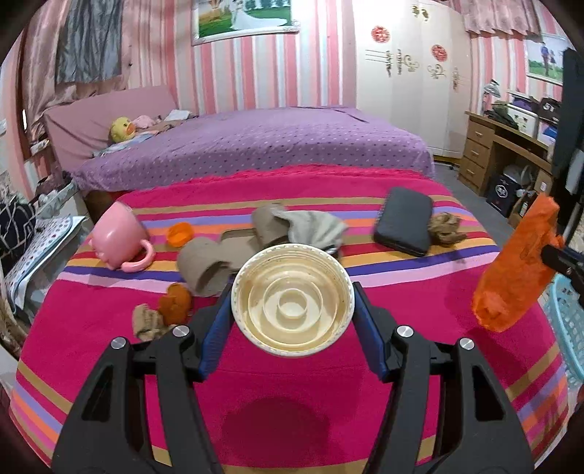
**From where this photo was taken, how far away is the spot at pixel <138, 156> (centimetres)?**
The spot at pixel <138, 156> sits about 95.0 cm away.

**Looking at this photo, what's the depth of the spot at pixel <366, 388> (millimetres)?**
Approximately 137 mm.

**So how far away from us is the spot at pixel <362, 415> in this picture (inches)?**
Depth: 4.7 in.

